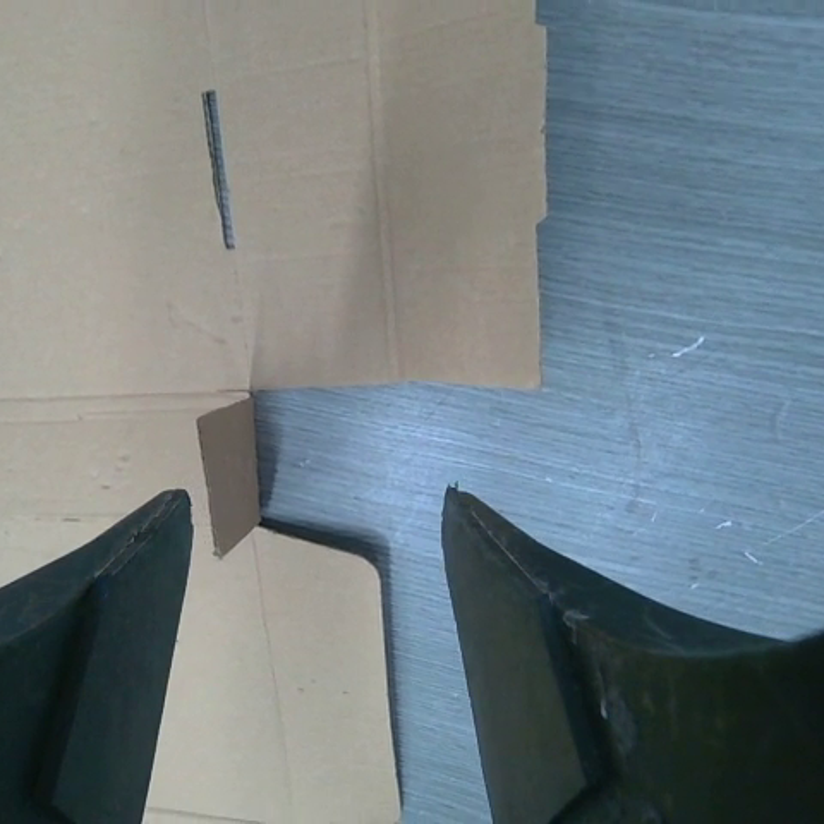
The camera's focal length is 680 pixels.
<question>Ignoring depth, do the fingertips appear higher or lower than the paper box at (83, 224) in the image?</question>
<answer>lower</answer>
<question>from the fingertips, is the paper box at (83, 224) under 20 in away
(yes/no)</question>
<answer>yes</answer>
